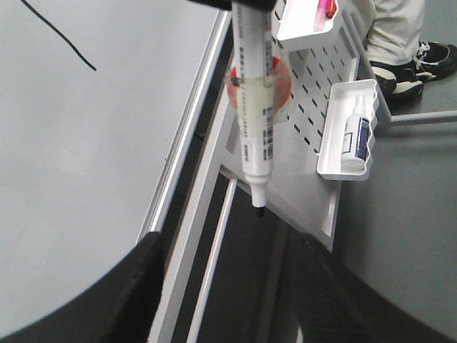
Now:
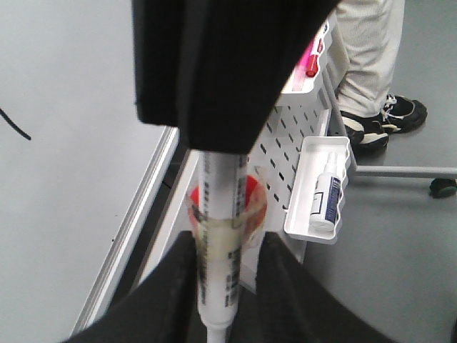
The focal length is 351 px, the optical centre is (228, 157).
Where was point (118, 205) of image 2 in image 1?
[166, 130]
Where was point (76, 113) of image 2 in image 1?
[126, 51]
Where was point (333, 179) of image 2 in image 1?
[361, 120]
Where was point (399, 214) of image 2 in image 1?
[438, 160]
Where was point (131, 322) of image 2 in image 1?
on the gripper
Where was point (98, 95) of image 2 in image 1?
[142, 36]
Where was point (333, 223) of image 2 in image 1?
[363, 160]
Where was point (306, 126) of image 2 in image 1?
[334, 74]
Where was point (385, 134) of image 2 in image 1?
[420, 82]
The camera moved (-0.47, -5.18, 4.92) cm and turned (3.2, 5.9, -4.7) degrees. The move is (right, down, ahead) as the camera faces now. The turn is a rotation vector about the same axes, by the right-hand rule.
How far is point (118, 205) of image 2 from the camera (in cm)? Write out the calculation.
In image 1: (166, 130)
Lens distortion: small
With the camera's turn undone = (166, 130) rotated by (-3.2, -5.9, 4.7) degrees = (130, 143)
Parallax in y = 143 − 205 = -62 px
Pixels from centre = 143 − 157 = -14 px
Depth = (focal length × move down − pixels from centre × move ahead) / parallax = (351 × (-5.18) − (-14) × 4.92) / (-62) = (-1818.18 − (-68.88)) / (-62) = -1749.3 / (-62) = 28.2 cm
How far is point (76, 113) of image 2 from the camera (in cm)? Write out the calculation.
In image 1: (126, 51)
Lens distortion: small
With the camera's turn undone = (126, 51) rotated by (-3.2, -5.9, 4.7) degrees = (96, 59)
Parallax in y = 59 − 113 = -54 px
Pixels from centre = 59 − 157 = -98 px
Depth = (focal length × move down − pixels from centre × move ahead) / parallax = (351 × (-5.18) − (-98) × 4.92) / (-54) = (-1818.18 − (-482.16)) / (-54) = -1336.02 / (-54) = 24.7 cm
